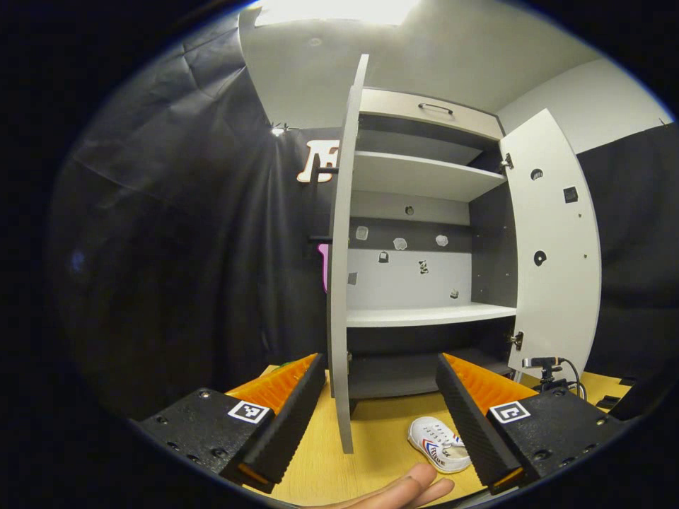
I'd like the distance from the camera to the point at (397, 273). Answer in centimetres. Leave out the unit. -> 75.2
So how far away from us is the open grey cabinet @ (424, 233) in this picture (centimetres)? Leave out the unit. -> 76.7
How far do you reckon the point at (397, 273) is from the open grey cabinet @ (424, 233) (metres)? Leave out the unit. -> 0.193
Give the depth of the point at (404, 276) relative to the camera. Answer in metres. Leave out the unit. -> 0.750
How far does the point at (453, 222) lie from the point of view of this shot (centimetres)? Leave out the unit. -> 78.0
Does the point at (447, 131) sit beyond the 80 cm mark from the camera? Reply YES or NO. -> NO
